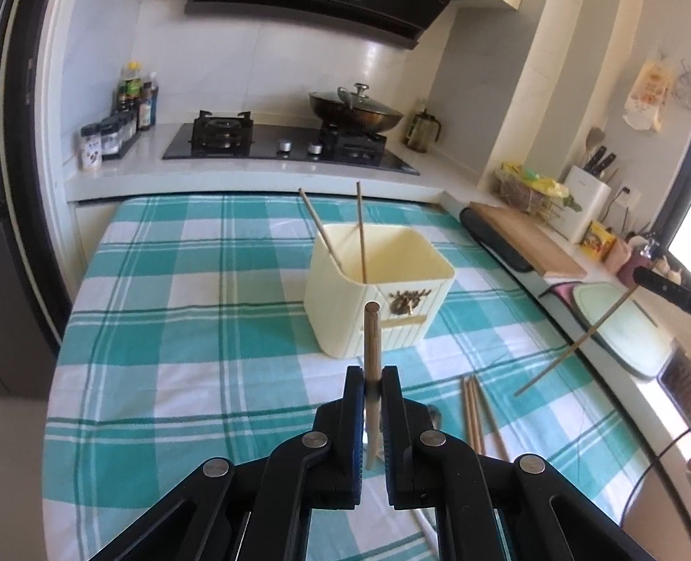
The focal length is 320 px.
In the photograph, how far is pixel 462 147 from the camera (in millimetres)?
1108

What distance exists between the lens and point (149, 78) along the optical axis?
2.631 feet

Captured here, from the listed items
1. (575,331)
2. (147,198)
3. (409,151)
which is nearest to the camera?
(575,331)

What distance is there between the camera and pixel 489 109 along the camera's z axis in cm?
95.5

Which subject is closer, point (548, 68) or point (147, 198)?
point (147, 198)

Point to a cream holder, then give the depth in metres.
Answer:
[379, 288], 0.340 metres

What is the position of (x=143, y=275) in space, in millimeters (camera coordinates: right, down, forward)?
(-324, -12, 439)

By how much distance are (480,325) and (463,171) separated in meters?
0.80

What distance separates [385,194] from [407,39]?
734mm

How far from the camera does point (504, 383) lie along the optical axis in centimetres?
42.5

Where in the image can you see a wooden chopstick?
(370, 356)

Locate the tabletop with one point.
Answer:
(173, 356)

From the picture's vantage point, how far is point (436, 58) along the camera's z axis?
3.765 ft

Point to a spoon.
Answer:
(435, 413)

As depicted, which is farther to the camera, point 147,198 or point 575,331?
point 147,198

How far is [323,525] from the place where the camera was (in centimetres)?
23.4

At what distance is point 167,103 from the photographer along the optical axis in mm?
937

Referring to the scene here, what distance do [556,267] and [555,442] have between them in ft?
1.40

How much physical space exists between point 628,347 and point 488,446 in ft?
1.35

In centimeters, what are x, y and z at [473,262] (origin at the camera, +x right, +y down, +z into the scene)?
(29.6, -4.5, 70.3)

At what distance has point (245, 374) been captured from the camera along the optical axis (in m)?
0.35
